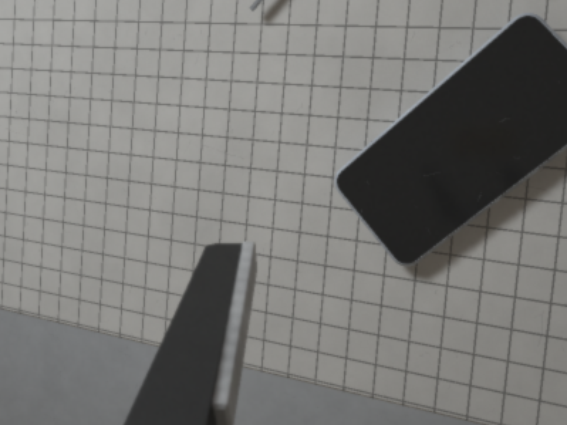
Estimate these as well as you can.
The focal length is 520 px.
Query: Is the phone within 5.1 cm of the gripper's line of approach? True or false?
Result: False.
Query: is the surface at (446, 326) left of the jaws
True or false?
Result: False.
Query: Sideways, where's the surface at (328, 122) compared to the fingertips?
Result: Left by 1.6 cm.
